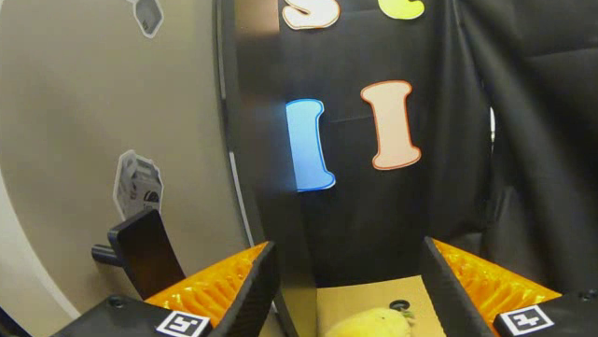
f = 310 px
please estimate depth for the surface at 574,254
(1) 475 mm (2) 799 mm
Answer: 1
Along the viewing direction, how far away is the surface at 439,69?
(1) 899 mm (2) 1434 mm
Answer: 1
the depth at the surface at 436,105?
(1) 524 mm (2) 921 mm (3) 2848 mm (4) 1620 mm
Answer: 2
